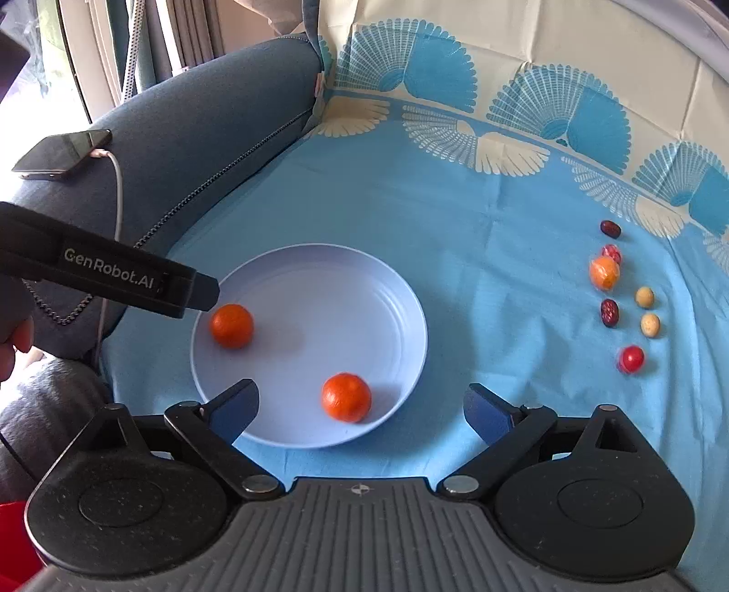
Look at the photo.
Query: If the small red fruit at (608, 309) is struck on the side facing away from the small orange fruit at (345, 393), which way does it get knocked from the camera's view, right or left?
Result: Left
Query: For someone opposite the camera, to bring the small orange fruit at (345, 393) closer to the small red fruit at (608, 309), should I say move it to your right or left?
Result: Left
